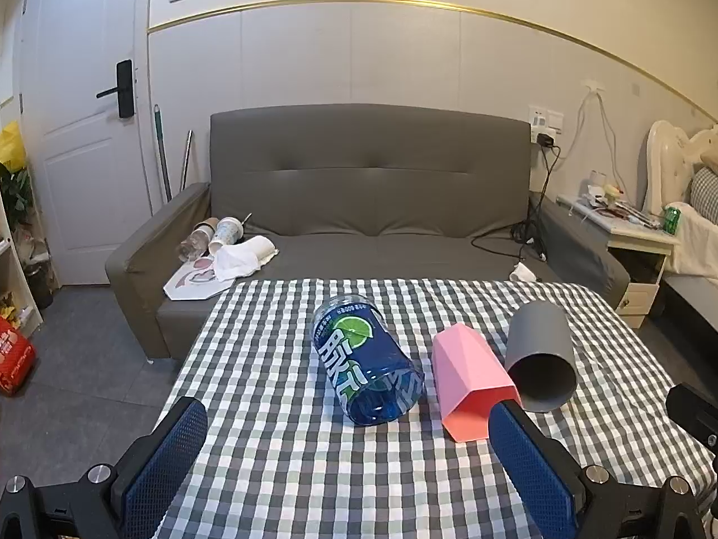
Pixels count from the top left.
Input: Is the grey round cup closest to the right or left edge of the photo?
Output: right
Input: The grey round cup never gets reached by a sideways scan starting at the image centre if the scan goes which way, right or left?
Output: left
